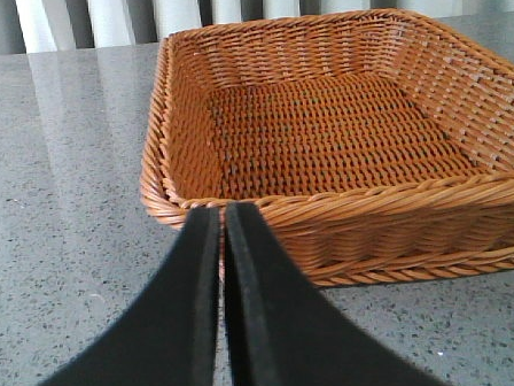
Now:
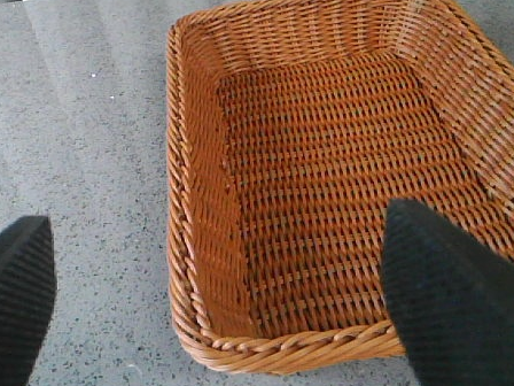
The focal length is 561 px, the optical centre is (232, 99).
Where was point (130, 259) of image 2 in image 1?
[104, 217]
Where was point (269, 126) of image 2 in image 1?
[255, 121]
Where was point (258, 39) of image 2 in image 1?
[248, 57]
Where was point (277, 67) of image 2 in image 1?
[265, 84]
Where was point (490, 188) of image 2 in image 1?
[474, 157]
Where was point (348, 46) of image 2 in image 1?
[334, 68]
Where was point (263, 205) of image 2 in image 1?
[245, 171]
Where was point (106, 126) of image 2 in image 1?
[93, 129]
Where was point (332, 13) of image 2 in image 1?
[318, 36]
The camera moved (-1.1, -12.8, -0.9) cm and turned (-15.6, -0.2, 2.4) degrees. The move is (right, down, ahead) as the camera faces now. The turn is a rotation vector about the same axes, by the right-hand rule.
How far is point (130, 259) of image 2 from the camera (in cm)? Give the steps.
Same point in image 1: (104, 217)
Lens distortion: small
Corrected for the turn = (104, 217) rotated by (15.6, 0.2, -2.4) degrees = (110, 68)
Disparity in y = 68 - 259 = -191 px
Pixels from centre = 68 - 99 = -31 px
Depth = (focal length * move down - pixels from centre * move ahead) / disparity = (561 * (-12.8) - (-31) * (-0.9)) / (-191) = (-7180.8 - 27.9) / (-191) = -7208.7 / (-191) = 37.7 cm
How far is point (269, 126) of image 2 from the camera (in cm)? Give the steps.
Same point in image 1: (255, 121)
Lens distortion: small
Corrected for the turn = (255, 121) rotated by (15.6, 0.2, -2.4) degrees = (255, -35)
Disparity in y = -35 - 126 = -161 px
Pixels from centre = -35 - 99 = -134 px
Depth = (focal length * move down - pixels from centre * move ahead) / disparity = (561 * (-12.8) - (-134) * (-0.9)) / (-161) = (-7180.8 - 120.6) / (-161) = -7301.4 / (-161) = 45.4 cm
